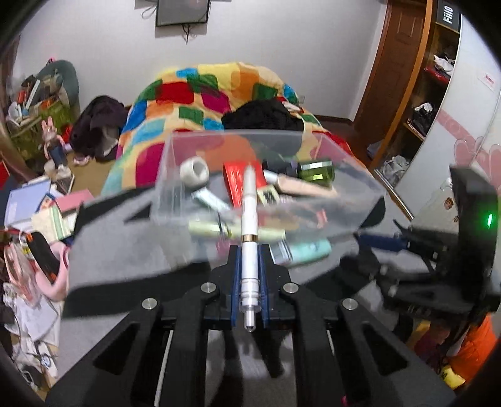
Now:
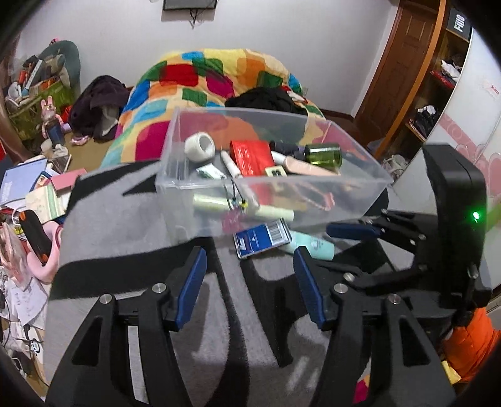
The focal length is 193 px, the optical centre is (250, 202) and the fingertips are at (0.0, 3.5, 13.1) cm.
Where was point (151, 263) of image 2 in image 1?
[152, 286]
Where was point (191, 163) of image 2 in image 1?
[187, 188]
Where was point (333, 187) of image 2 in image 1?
[325, 204]
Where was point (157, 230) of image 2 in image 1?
[156, 255]
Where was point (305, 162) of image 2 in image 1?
[297, 179]
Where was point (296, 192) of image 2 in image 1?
[288, 212]
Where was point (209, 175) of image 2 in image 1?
[203, 200]
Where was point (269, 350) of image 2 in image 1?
[262, 363]
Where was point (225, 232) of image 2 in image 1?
[220, 256]
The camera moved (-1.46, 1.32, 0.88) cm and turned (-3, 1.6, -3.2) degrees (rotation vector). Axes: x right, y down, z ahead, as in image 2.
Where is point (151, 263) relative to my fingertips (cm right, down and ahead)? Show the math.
In image 1: (152, 286)
Lens distortion: too large to triangulate
Estimated depth: about 15.0 cm
Right of the camera: about -9.0 cm
Down from the camera: about 5.5 cm
From the fingertips = (right, down, depth) - fingertips = (-9.0, 5.5, 15.0) - (0.0, 3.5, 13.1) = (-9.0, 2.0, 1.9) cm
Between the fingers? no
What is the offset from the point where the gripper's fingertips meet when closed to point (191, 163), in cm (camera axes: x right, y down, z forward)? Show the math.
In image 1: (187, 188)
Lens distortion: too large to triangulate
Estimated depth: about 25.4 cm
Right of the camera: about -8.2 cm
Down from the camera: about -5.4 cm
From the fingertips = (right, down, depth) - fingertips = (-8.2, -5.4, 25.4) - (0.0, 3.5, 13.1) = (-8.2, -8.9, 12.3) cm
Between the fingers? no
